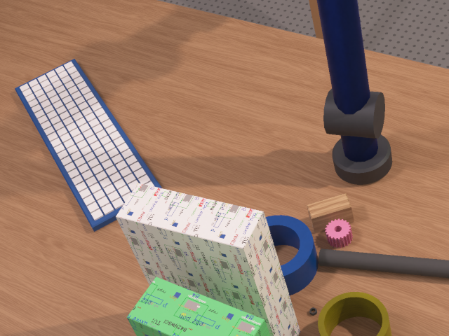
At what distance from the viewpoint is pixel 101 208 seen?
1471mm

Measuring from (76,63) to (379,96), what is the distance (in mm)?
680

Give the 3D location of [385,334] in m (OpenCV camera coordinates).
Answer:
(0.206, 0.214, 1.157)

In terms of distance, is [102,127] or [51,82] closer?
[102,127]

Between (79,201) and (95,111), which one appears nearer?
(79,201)

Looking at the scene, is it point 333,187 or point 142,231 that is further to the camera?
point 333,187

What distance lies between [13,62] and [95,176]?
0.430 meters

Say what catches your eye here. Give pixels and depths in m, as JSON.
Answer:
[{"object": "block", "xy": [330, 211], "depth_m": 1.327}, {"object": "box", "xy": [210, 252], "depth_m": 1.066}]

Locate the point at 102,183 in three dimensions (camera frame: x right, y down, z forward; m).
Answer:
(-0.204, 0.026, 1.505)

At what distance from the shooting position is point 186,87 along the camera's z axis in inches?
64.96

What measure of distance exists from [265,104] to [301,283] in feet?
1.318

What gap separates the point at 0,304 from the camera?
1399 mm

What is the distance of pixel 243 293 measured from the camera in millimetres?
1107

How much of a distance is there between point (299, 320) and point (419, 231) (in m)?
0.223

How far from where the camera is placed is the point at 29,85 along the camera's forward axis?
1.738 meters

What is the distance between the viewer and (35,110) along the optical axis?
5.505 feet

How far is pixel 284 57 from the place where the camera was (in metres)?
1.645

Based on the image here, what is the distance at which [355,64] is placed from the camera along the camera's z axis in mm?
1248
